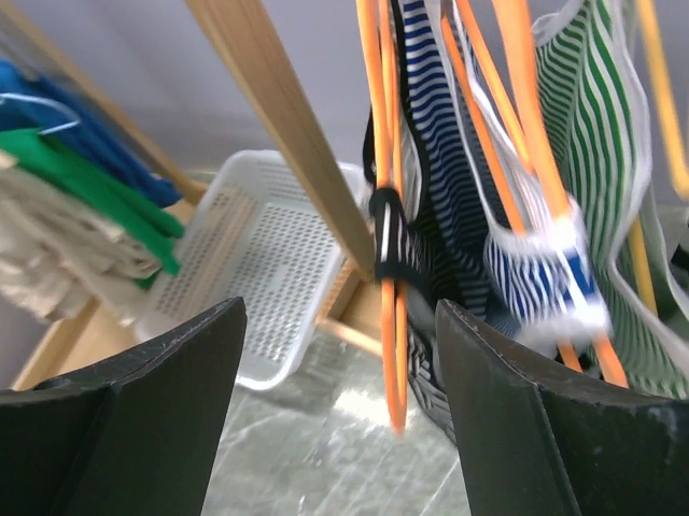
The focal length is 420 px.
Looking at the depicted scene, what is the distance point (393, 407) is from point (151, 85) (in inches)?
27.16

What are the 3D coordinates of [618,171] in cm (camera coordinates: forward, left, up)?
(25.6, -16.3, 5.2)

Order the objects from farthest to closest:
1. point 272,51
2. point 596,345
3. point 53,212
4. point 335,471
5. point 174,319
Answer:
point 174,319
point 335,471
point 53,212
point 272,51
point 596,345

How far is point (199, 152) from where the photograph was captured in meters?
0.829

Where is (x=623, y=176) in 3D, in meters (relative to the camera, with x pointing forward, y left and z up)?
(0.251, -0.162, 0.047)

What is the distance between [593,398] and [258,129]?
708 mm

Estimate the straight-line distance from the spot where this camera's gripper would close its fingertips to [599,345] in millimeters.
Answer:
107

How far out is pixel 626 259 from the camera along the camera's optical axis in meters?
0.249

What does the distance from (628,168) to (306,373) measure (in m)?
0.491

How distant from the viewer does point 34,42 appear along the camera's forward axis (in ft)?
1.547

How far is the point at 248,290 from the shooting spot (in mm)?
703

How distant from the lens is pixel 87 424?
6.2 cm

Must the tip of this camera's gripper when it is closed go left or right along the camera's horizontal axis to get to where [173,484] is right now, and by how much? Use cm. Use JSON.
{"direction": "left", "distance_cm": 3.4}

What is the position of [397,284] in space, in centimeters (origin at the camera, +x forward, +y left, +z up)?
(19.5, -2.1, -1.3)

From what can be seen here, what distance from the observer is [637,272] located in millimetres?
241

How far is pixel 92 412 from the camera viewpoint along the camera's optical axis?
6.3cm

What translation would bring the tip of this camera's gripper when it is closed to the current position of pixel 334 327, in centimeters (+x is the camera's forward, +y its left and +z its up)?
(43.4, 2.0, -8.0)

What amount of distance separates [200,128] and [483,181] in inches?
24.07

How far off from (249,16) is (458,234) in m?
0.265

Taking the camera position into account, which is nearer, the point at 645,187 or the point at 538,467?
the point at 538,467

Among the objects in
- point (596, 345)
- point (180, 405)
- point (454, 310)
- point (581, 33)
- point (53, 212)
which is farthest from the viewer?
point (53, 212)

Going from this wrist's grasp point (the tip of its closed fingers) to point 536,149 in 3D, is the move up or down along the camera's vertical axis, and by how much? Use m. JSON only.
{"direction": "up", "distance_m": 0.062}

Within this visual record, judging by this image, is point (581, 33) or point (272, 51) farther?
point (272, 51)

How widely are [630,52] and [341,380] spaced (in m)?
0.496

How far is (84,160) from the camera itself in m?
0.452

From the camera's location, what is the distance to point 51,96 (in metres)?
0.419

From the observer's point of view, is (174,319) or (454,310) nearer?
(454,310)
